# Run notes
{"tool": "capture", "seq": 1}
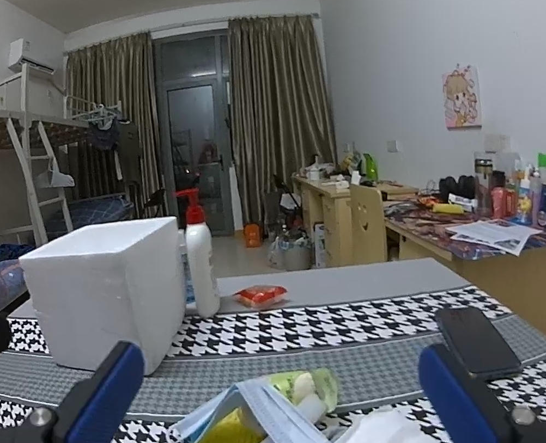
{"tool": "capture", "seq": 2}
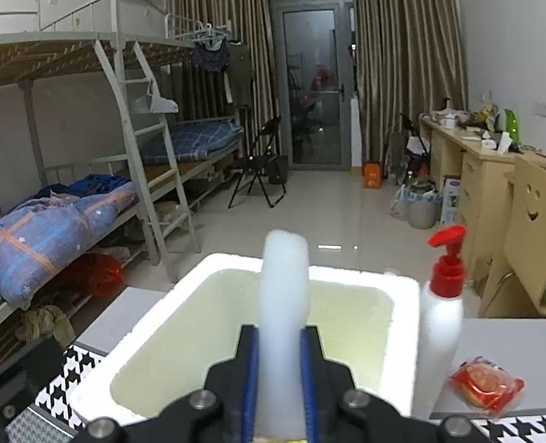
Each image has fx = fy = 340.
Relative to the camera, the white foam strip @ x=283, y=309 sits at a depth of 5in.
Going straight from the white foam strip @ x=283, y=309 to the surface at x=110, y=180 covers 74in.
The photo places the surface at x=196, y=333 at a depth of 9in.
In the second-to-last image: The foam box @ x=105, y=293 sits 13in from the camera.
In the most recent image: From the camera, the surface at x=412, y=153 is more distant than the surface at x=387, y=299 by 99in.
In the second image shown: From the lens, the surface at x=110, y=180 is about 68in away.
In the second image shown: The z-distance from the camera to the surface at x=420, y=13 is 107in.
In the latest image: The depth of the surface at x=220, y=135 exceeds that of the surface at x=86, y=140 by 27in.
